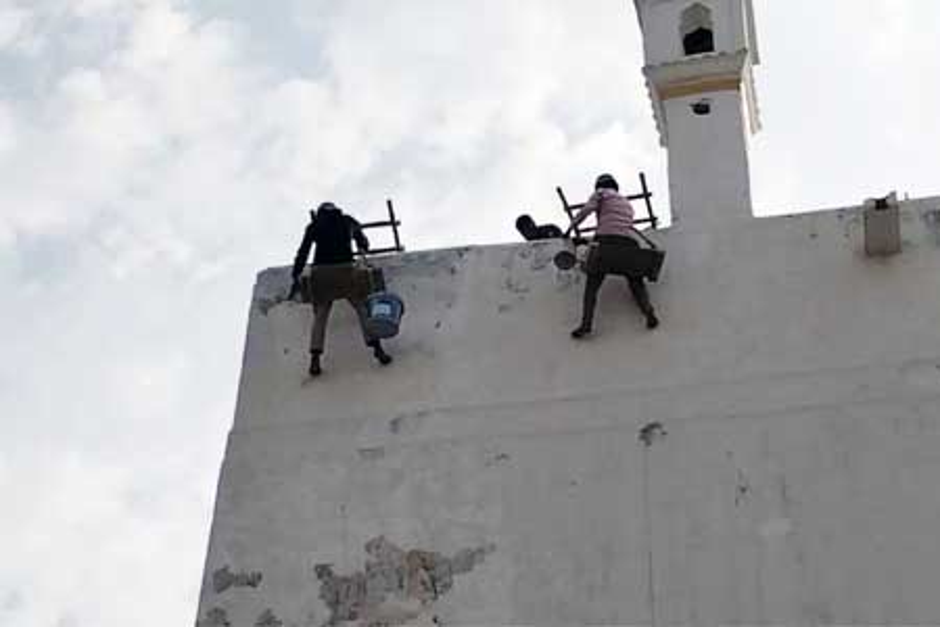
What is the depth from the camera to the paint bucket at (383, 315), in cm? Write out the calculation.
Edge pixels: (386, 290), (386, 339)
Real size across the view ≈ 35.0 cm
Apparent size = 339 − 290 = 49 px
Focal length ≈ 1520 px
Distance = focal length × real size / apparent size = 1520 × 35.0 / 49 = 1085.7 cm
